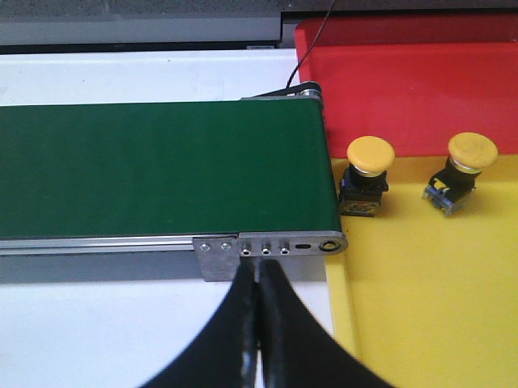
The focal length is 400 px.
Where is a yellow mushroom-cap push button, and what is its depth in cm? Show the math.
Pixel: (371, 155)
Edge pixels: (344, 172), (385, 180)
Apparent span = sqrt((385 - 344)**2 + (180 - 172)**2) = 42 px
True span ~ 3.7 cm
Depth = focal length * true span / apparent span = 400 * 3.7 / 42 = 35.2 cm
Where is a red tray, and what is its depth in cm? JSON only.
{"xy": [410, 80], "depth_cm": 50.6}
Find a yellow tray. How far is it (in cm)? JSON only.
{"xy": [423, 282], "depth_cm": 33.5}
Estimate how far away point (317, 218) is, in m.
0.297
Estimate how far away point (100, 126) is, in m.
0.365
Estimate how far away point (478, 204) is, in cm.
38.3
